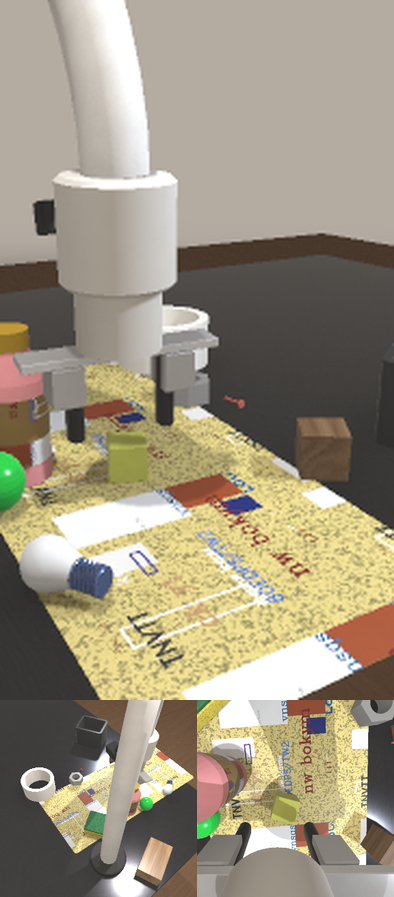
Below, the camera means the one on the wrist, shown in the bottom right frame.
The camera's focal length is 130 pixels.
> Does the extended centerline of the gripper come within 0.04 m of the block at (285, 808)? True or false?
true
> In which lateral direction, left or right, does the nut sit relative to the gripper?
right
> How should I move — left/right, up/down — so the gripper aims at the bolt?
right: 0.141 m and up: 0.095 m
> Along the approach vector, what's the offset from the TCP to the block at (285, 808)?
approximately 0.016 m
